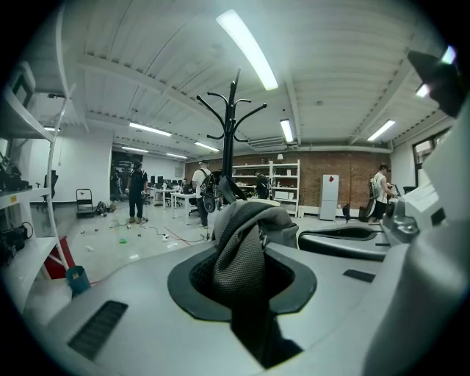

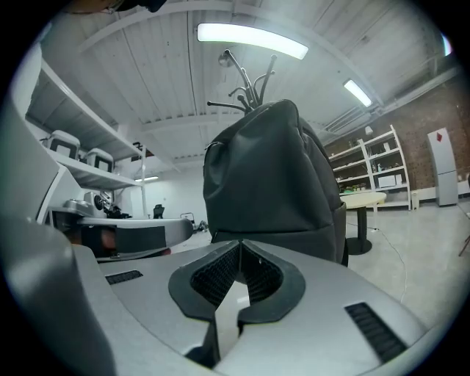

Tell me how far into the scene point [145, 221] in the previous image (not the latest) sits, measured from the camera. 2.27 m.
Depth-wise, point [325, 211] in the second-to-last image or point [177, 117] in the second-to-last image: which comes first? Point [177, 117] in the second-to-last image.
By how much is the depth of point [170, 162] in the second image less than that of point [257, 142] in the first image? 0.59 m.
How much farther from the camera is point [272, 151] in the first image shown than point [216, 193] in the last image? 3.72 m.
